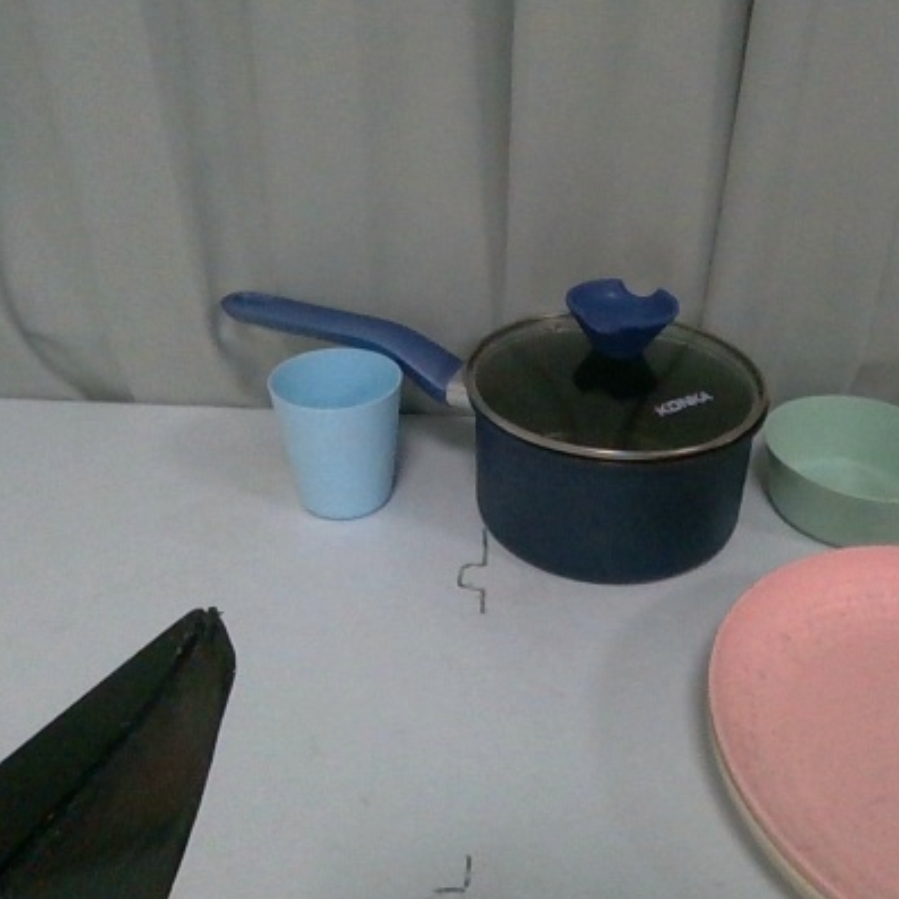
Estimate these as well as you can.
How far up or down in the gripper frame must the TCP shift to be aligned with the pink plate at column 848, row 748?
=> down by 24.9 centimetres
The pink plate at column 848, row 748 — how far ahead of the fingertips along the approach axis?
=> 19.3 centimetres
How far across, left or right, is the pink plate at column 848, row 748 from the jaws?
=> right by 14.5 centimetres
